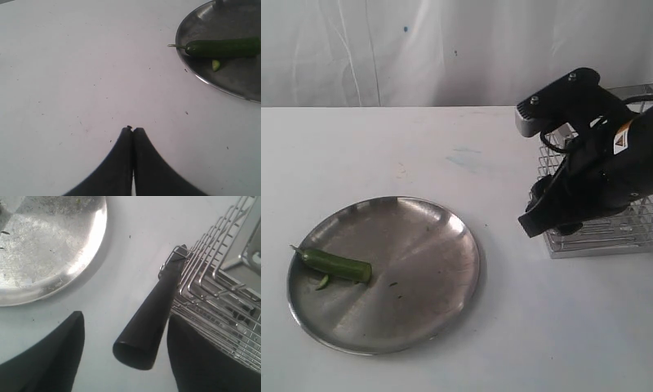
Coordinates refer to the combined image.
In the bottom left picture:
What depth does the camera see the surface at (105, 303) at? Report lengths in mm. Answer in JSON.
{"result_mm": 279}

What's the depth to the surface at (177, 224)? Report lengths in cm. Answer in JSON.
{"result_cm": 31.6}

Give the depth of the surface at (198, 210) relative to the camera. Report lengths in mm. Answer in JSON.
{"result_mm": 326}

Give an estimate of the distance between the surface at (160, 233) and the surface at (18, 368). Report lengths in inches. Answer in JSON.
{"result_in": 10.9}

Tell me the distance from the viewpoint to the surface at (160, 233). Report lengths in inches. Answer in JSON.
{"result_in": 12.2}

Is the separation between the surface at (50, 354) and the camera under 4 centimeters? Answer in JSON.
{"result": false}

